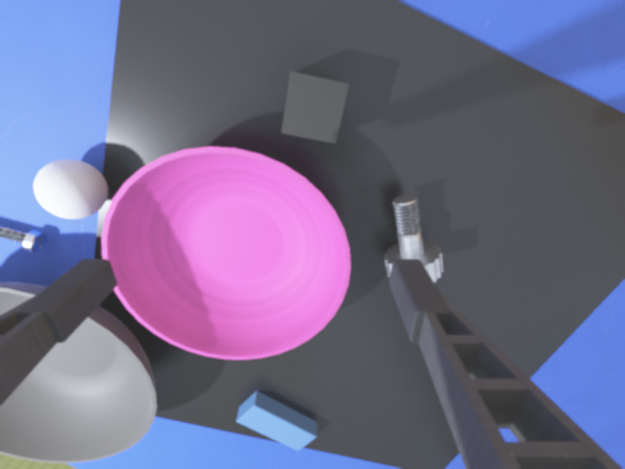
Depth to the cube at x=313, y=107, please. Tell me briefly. Estimated at 169 mm.
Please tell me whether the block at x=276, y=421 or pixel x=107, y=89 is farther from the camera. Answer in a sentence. It's the block at x=276, y=421.
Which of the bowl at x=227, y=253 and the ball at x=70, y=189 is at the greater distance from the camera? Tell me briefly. The bowl.
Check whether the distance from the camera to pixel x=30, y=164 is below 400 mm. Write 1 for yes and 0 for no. 1
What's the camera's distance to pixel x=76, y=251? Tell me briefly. 240 mm, roughly.
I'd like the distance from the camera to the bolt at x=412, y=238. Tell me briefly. Approximately 208 mm.
